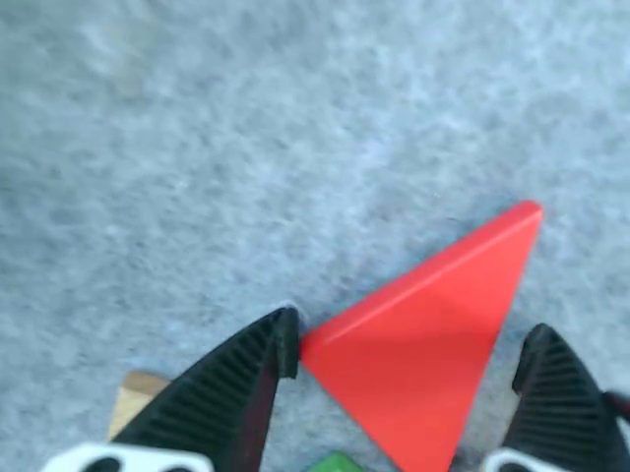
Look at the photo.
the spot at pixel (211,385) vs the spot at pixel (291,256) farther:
The spot at pixel (291,256)
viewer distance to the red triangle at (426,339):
4.3 inches
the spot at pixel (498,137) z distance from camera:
3.8 inches
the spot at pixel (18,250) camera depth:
4.4 inches
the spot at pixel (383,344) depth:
4.3 inches
